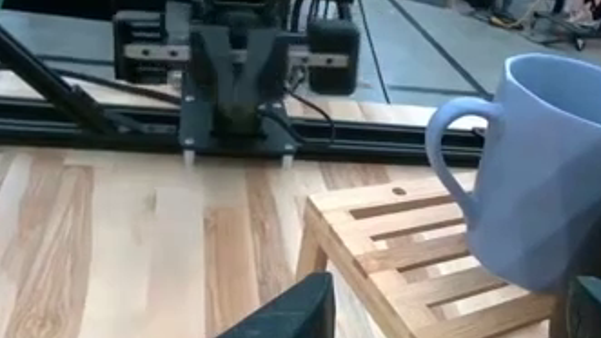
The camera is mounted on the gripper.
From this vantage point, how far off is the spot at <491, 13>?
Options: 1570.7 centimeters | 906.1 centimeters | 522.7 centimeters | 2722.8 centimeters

522.7 centimeters

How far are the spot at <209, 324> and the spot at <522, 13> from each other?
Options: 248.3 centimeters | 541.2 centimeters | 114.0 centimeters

541.2 centimeters

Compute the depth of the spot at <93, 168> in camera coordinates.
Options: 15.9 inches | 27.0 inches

27.0 inches

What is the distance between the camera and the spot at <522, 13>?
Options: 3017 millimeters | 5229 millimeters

5229 millimeters

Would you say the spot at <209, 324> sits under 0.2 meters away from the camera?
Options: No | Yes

No

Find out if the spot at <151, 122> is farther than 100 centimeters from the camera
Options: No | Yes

No

